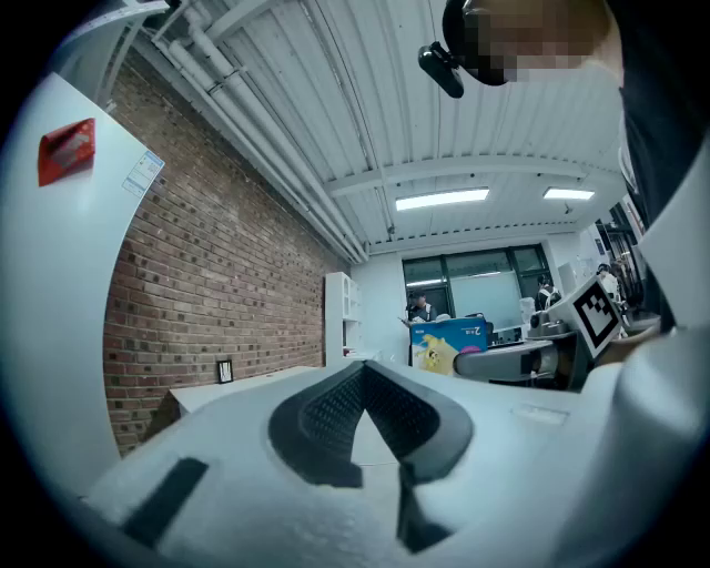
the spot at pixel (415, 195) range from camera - 177cm.
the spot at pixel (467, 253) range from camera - 342cm.
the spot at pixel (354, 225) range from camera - 295cm.
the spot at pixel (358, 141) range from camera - 150cm.
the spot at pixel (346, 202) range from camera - 241cm.
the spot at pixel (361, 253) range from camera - 321cm.
